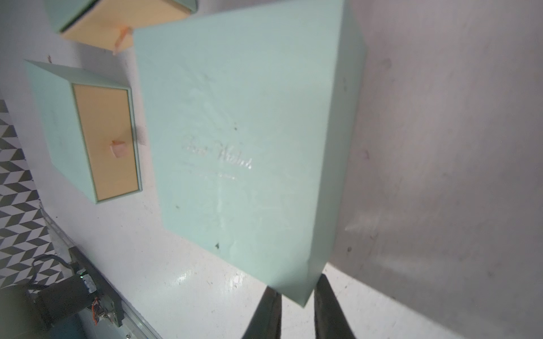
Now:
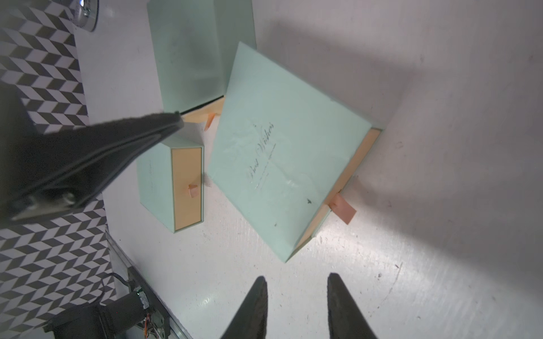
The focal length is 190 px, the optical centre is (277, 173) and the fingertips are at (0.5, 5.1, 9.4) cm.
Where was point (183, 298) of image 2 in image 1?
[132, 280]
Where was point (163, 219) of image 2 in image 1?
[80, 185]
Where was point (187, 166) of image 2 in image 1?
[107, 114]
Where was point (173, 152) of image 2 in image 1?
[76, 90]
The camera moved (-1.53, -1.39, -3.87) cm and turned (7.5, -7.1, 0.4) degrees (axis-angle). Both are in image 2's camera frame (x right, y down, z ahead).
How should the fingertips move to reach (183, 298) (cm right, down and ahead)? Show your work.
In image 1: (132, 280)
Lens distortion: small
With the camera's turn undone = (132, 280) rotated by (-7.5, 7.1, -0.4) degrees = (157, 305)
Shift in x = 157 - 183 = -26 px
Pixels from centre = 157 - 277 = -120 px
Depth = (focal length × move right - pixels from centre × move ahead) / shift = (190 × (-1.53) - (-120) × (-3.87)) / (-26) = (-290.7 - 464.4) / (-26) = -755.1 / (-26) = 29.0 cm
Right of the camera ≈ -14.3 cm
Down from the camera ≈ 17.8 cm
Offset = (right, down, depth) - fingertips = (-14.3, 17.8, 29.0) - (0.5, 5.1, 9.4) = (-14.8, 12.7, 19.6) cm
Between the fingers? no
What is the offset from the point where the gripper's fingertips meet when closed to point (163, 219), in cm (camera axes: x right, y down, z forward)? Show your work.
In image 1: (80, 185)
Lens distortion: small
With the camera's turn undone = (80, 185) rotated by (-7.5, 7.1, -0.4) degrees = (121, 209)
Shift in x = 121 - 163 = -42 px
Pixels from centre = 121 - 277 = -156 px
Depth = (focal length × move right - pixels from centre × move ahead) / shift = (190 × (-1.53) - (-156) × (-3.87)) / (-42) = (-290.7 - 603.72) / (-42) = -894.42 / (-42) = 21.3 cm
Right of the camera ≈ -12.8 cm
Down from the camera ≈ 4.8 cm
Offset = (right, down, depth) - fingertips = (-12.8, 4.8, 21.3) - (0.5, 5.1, 9.4) = (-13.3, -0.3, 11.9) cm
Between the fingers? no
